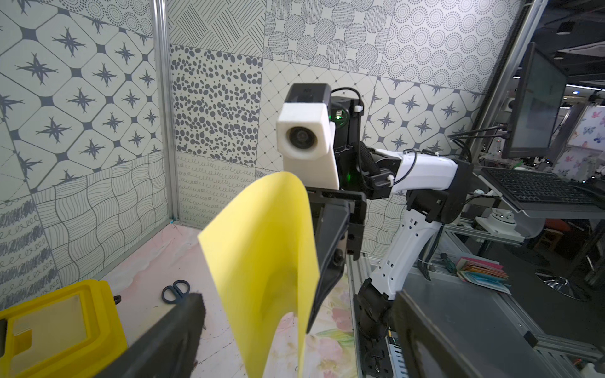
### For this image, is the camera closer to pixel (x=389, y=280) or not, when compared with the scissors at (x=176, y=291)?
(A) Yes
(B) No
(A) Yes

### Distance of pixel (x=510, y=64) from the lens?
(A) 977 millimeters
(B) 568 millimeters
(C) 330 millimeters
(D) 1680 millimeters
(B) 568 millimeters

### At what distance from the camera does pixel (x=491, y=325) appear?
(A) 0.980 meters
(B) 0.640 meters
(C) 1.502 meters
(B) 0.640 meters

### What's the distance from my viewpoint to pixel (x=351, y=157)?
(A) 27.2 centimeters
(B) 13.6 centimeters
(A) 27.2 centimeters

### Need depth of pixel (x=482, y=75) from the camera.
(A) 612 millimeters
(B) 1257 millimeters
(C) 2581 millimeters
(A) 612 millimeters

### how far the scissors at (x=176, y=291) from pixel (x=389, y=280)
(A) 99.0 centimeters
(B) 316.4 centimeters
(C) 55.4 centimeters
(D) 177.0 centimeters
(C) 55.4 centimeters

